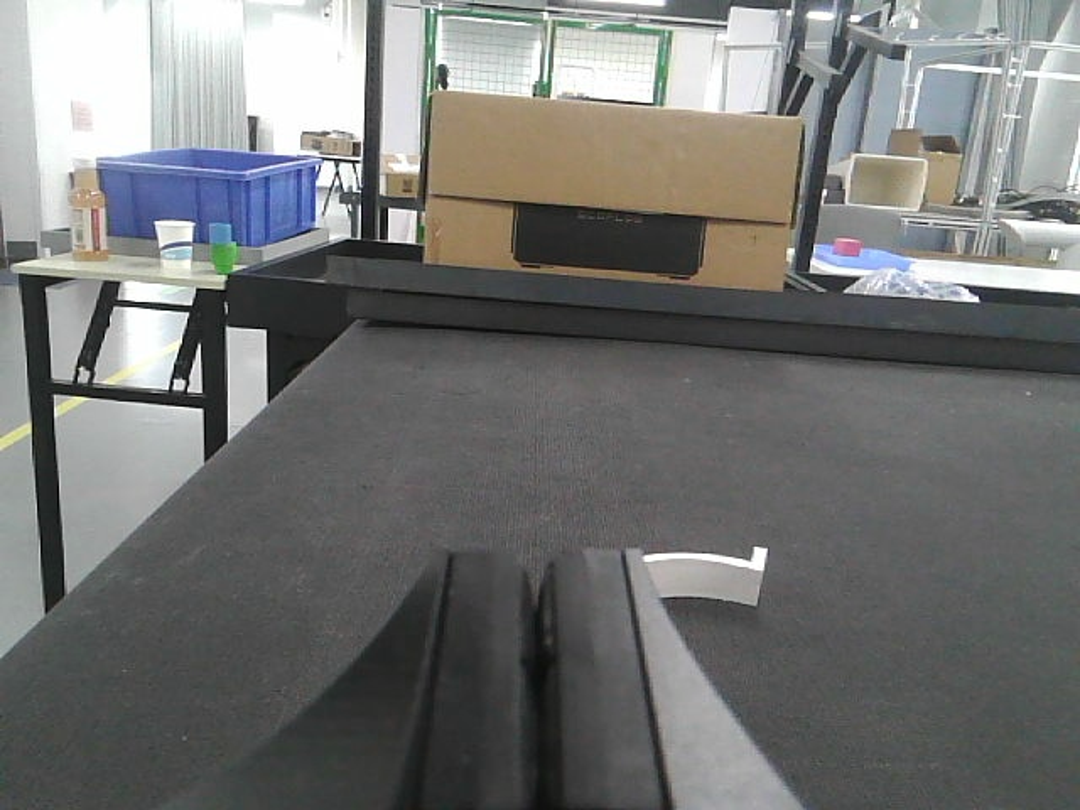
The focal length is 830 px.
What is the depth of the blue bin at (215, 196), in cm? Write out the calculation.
Real size ≈ 43.0 cm
Edges: (100, 188), (314, 203)
Apparent size = sqrt((314 - 100)^2 + (203 - 188)^2) = 215 px
Distance = focal length * real size / apparent size = 830 * 43.0 / 215 = 166.0 cm
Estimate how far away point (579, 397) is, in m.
0.799
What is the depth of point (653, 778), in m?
0.070
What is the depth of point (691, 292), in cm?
101.6
